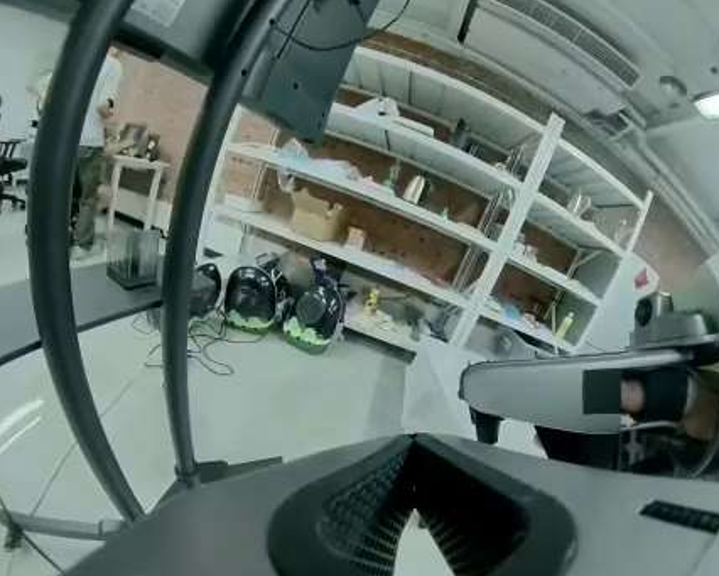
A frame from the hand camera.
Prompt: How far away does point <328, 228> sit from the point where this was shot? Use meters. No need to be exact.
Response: Roughly 1.7 m

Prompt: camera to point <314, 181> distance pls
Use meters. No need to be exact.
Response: Roughly 2.2 m

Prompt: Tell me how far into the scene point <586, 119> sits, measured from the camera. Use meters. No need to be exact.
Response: Roughly 1.6 m

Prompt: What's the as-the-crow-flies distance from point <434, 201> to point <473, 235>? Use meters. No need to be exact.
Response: Roughly 0.8 m

